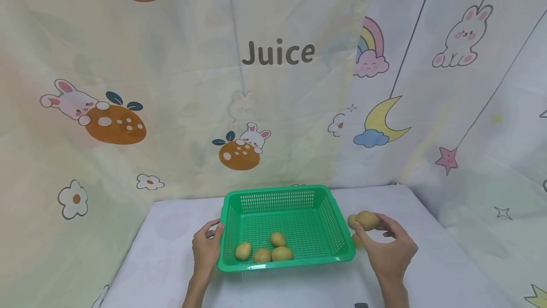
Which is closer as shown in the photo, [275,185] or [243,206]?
[243,206]

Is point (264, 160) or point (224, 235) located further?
point (264, 160)

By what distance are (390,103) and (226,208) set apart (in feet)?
1.94

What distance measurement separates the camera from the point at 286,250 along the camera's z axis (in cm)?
56.0

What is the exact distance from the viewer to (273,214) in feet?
2.31

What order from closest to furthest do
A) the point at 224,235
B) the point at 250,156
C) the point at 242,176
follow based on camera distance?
the point at 224,235 < the point at 250,156 < the point at 242,176

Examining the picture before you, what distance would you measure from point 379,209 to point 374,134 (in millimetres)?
360

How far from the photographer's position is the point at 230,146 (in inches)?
24.74

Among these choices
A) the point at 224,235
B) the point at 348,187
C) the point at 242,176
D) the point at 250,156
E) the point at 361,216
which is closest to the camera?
the point at 361,216

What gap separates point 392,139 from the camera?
652mm

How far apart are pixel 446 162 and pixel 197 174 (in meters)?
0.83

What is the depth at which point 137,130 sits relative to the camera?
1.768 feet

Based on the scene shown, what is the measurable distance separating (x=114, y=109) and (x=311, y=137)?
0.54 m

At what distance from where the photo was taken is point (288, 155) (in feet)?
2.19

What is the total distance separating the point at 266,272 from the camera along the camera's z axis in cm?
54.4

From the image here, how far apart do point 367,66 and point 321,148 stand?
29.4 cm

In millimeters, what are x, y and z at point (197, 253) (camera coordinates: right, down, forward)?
(-180, 267, 481)

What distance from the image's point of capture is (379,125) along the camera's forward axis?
2.015ft

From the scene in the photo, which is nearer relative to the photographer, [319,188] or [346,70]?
[346,70]

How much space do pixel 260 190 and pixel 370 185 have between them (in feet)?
1.55

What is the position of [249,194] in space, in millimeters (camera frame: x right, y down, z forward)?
(-77, 153, 671)

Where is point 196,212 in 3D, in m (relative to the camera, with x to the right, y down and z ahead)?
(-0.278, 0.239, 0.732)

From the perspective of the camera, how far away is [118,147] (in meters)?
0.56
